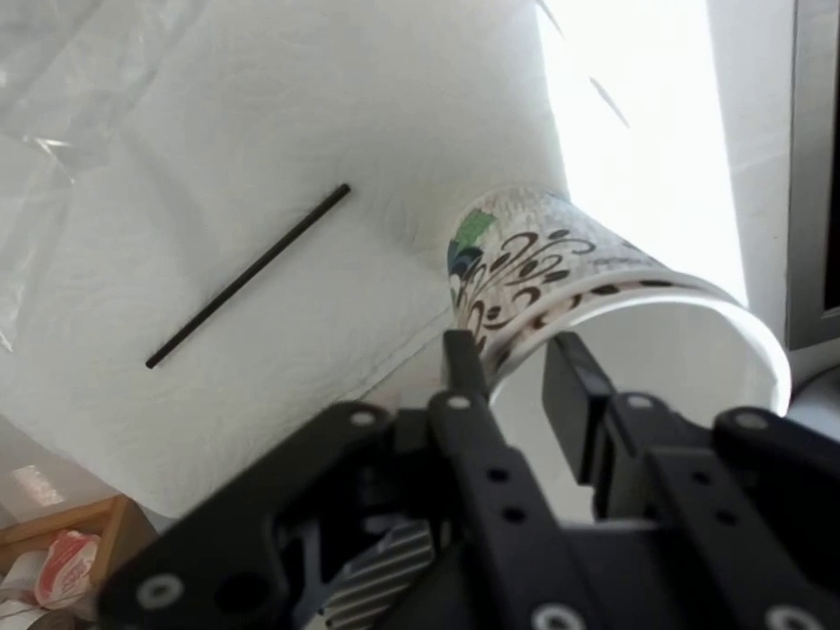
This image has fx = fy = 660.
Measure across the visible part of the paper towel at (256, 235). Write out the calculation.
Actual size ≈ 15.6 cm
Edge pixels: (142, 99), (378, 379)
Size in the image = √((378 - 142)² + (379 - 99)²) = 366 px
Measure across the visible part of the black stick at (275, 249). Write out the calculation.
Actual size ≈ 12.0 cm
Edge pixels: (147, 365), (348, 185)
Size in the image = √((348 - 147)² + (365 - 185)²) = 270 px
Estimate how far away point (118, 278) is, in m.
0.27
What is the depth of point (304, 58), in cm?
23.9
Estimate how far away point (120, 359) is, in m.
0.29
